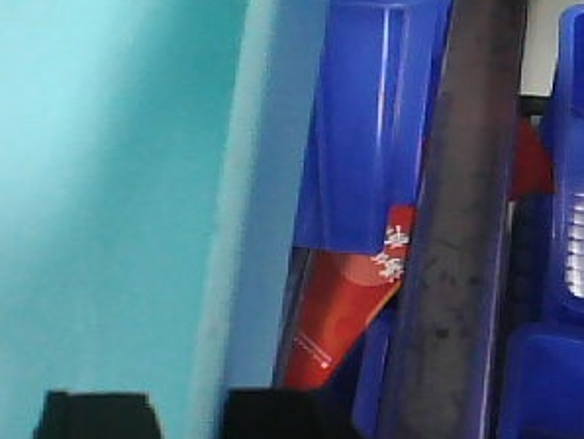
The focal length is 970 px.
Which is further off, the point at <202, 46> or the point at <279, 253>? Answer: point at <202, 46>
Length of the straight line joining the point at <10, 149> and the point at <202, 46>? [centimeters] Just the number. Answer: 5.3
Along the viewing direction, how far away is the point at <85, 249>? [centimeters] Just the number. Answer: 22.8
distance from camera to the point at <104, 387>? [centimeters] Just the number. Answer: 22.2
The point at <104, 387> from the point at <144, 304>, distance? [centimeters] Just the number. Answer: 2.1
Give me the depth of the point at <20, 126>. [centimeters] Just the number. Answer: 23.0
